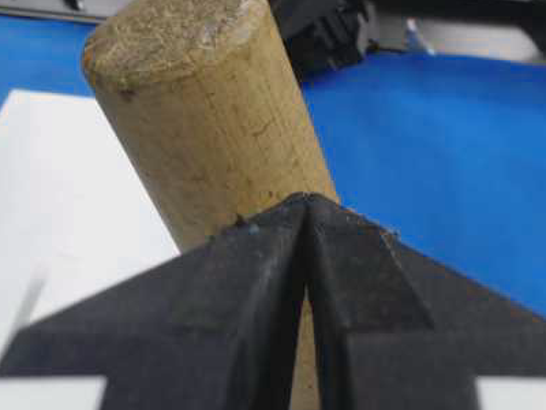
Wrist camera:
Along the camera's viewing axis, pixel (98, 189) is 593 millimetres out.
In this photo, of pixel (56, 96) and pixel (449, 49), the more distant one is pixel (449, 49).
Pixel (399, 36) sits 850 millimetres from the camera.
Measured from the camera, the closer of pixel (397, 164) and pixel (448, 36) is pixel (397, 164).
